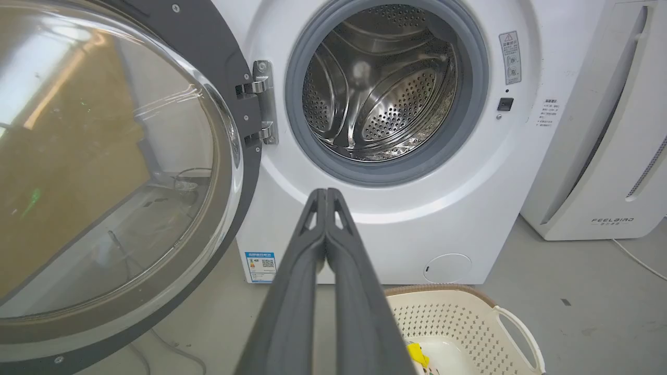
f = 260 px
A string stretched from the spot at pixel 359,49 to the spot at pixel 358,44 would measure 1.5 centimeters.
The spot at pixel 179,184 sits 31.8 centimeters from the camera.
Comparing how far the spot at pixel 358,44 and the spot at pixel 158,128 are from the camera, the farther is the spot at pixel 358,44.
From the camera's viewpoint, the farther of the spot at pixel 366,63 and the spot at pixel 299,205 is the spot at pixel 366,63.
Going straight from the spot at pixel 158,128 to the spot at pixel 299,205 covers 29.0 centimeters.
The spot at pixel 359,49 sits 71.8 centimeters from the camera.
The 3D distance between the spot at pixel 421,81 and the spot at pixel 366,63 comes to 17.4 centimeters.
